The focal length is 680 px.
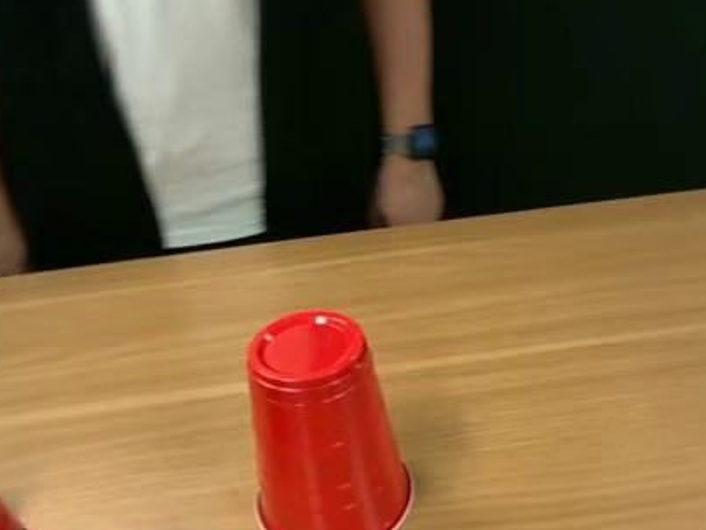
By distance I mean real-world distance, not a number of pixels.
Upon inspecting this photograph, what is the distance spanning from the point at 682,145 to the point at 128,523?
965mm

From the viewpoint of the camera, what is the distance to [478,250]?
0.644 meters

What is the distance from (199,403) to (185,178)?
303 mm

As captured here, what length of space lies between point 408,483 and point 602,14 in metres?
0.763

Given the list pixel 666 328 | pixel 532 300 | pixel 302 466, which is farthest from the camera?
pixel 532 300

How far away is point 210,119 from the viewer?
698mm

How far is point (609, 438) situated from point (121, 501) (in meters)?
0.313

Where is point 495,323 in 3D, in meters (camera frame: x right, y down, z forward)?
(0.115, 0.047, 0.541)

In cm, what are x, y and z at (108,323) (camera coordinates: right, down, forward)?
(-21.9, 5.3, 61.0)

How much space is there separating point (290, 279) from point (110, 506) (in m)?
0.277

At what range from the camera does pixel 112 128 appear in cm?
69.2

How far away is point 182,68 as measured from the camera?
26.39 inches

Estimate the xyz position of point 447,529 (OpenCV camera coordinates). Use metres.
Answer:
(0.054, 0.151, 0.373)

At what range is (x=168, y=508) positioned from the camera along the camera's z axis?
41.2 cm

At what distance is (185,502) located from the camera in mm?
413

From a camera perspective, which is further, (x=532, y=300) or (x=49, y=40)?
(x=49, y=40)

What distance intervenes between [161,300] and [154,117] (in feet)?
0.616

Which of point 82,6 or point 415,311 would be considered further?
point 82,6

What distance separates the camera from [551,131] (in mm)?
993

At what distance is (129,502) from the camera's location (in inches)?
16.49

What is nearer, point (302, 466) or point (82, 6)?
point (302, 466)

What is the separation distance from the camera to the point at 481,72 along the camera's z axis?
94.0 cm

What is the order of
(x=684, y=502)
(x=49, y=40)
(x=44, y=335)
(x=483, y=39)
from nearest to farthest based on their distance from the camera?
1. (x=684, y=502)
2. (x=44, y=335)
3. (x=49, y=40)
4. (x=483, y=39)
